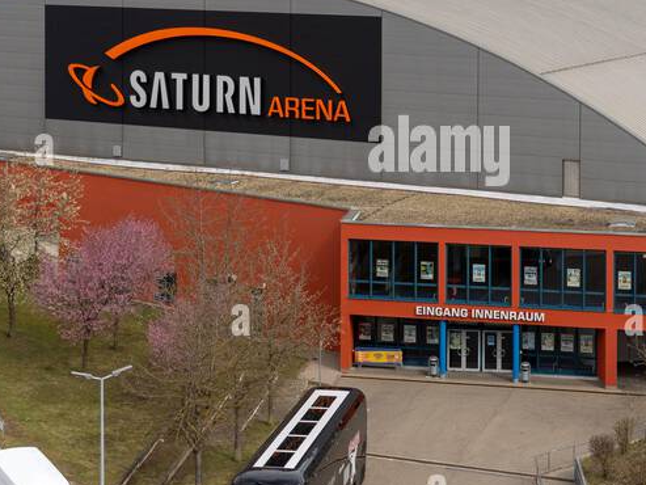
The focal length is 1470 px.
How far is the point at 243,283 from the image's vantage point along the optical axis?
150ft

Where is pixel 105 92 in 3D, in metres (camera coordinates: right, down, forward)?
(-8.71, -6.04, 59.77)

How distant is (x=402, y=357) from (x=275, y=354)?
28.6ft

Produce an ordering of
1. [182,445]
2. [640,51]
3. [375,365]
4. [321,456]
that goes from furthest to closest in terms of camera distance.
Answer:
[640,51] → [375,365] → [182,445] → [321,456]

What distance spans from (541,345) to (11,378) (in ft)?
54.3

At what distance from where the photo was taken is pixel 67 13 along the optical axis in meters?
59.8

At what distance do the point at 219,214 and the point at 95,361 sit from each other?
6420 millimetres

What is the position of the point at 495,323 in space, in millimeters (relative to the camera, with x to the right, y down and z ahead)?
(5525, 2576, 46645)

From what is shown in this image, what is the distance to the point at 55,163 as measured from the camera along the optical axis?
6055 cm

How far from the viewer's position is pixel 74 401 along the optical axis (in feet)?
144

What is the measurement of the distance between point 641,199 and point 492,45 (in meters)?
7.75

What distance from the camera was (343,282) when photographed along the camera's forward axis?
47348mm

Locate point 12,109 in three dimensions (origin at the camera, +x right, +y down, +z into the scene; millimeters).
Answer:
(-12975, -5592, 62653)

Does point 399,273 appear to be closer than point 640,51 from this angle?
Yes

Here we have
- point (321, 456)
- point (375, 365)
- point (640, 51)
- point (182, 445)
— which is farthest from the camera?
point (640, 51)

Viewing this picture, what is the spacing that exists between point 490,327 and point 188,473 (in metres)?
12.7

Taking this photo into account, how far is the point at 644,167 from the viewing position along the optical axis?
4922 centimetres

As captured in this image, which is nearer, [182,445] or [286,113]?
[182,445]

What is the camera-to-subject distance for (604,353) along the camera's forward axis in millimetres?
45926

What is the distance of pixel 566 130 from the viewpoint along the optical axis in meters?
50.3

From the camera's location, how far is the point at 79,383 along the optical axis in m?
45.9

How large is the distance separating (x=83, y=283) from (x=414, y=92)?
46.8 ft

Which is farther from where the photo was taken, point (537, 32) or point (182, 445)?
point (537, 32)
